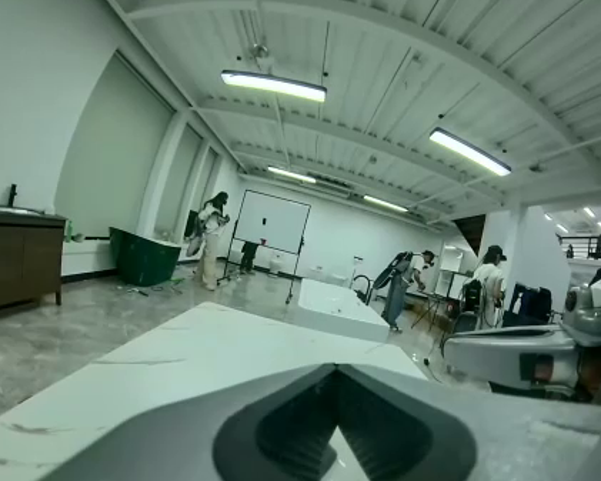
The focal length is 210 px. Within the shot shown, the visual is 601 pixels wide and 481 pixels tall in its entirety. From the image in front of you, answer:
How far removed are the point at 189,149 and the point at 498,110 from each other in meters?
4.716

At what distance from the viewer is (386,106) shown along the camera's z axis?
7.414ft

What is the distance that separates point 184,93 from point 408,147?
3441 mm

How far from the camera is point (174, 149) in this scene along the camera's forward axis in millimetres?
3229

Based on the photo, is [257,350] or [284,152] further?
[284,152]

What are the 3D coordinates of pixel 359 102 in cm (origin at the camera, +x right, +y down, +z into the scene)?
(67.6, -174.2, 237.4)

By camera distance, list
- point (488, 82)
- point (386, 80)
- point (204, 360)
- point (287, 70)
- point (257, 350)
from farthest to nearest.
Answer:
point (287, 70), point (386, 80), point (488, 82), point (257, 350), point (204, 360)

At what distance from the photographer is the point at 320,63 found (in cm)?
194.2

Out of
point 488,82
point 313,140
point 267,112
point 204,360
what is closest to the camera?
point 204,360

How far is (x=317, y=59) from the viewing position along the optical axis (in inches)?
74.52

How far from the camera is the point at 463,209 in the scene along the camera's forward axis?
370.0 centimetres

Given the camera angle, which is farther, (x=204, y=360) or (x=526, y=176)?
(x=526, y=176)

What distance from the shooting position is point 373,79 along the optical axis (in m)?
1.924

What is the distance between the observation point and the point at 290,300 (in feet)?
11.954

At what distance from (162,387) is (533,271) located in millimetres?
5092

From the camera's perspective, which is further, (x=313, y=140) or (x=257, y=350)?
(x=313, y=140)

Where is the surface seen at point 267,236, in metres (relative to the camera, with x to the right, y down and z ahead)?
(-0.574, -0.077, 3.765)

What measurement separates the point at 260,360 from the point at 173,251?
9.639 ft

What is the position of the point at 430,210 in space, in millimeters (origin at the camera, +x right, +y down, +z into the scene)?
(2739, -683, 4052)

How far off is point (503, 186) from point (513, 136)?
4.803ft

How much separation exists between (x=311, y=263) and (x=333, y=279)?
1.825 ft

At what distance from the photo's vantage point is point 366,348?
0.609 metres

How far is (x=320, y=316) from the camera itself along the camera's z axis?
1.507 m
